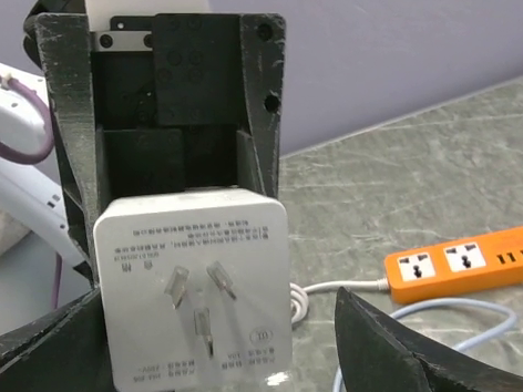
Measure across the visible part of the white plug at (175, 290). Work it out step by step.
Real size: about 5.9 cm
Opposite edges: (102, 300), (288, 277)
Size in pixels = sqrt((288 - 102)^2 + (300 - 277)^2) = 187 px
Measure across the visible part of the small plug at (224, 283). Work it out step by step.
Real size: about 1.3 cm
Opposite edges: (211, 265), (236, 298)
Size in pixels = sqrt((236 - 211)^2 + (298 - 265)^2) = 41 px
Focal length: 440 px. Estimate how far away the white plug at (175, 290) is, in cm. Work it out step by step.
Distance = focal length * real size / size in pixels = 440 * 5.9 / 187 = 13.9 cm
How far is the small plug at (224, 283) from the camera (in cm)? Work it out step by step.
Distance = focal length * real size / size in pixels = 440 * 1.3 / 41 = 14.0 cm
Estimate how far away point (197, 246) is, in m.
0.13
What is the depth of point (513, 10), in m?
0.63
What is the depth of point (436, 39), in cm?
66.0
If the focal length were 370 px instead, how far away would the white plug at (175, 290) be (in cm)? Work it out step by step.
Distance = focal length * real size / size in pixels = 370 * 5.9 / 187 = 11.7 cm
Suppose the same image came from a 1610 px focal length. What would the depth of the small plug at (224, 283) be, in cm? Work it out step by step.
Distance = focal length * real size / size in pixels = 1610 * 1.3 / 41 = 51.0 cm
